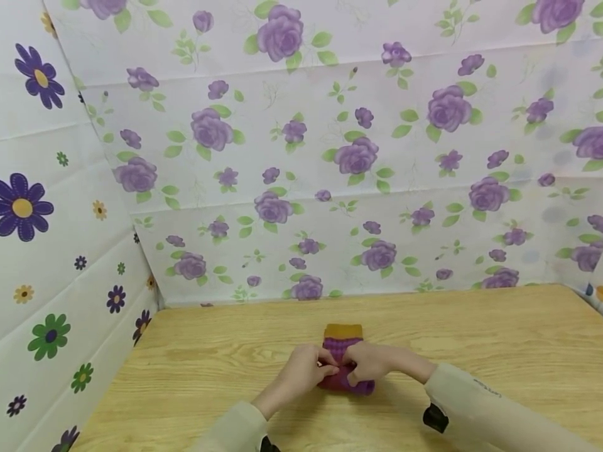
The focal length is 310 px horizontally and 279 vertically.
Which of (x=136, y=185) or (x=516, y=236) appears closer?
(x=136, y=185)

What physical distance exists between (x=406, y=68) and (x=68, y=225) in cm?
64.2

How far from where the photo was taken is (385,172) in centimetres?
64.5

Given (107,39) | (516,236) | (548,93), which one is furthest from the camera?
(516,236)

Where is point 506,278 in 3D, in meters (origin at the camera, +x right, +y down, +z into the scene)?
(0.486, 0.138, 0.748)

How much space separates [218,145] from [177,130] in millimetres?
80

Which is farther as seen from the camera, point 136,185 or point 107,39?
point 136,185

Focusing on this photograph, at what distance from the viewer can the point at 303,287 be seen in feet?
2.531

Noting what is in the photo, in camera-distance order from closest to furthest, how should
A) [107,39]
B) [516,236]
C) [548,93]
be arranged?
[107,39]
[548,93]
[516,236]

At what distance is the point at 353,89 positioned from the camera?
0.571 metres

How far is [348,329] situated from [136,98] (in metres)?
0.645

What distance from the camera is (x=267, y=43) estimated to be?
0.534 metres

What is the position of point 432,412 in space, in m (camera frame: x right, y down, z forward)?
(0.181, 0.287, 0.432)

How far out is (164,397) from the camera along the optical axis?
57.7cm

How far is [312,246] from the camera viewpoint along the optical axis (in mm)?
729

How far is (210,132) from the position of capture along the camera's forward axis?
60.4 centimetres

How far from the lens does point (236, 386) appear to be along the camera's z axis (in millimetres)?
581

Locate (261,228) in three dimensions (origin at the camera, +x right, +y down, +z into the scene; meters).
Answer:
(-0.092, 0.007, 0.706)

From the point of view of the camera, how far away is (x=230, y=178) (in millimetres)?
648

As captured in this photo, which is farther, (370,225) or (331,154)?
(370,225)

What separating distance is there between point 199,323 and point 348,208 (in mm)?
474

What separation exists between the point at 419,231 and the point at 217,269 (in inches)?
19.16

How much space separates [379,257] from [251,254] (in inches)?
12.07
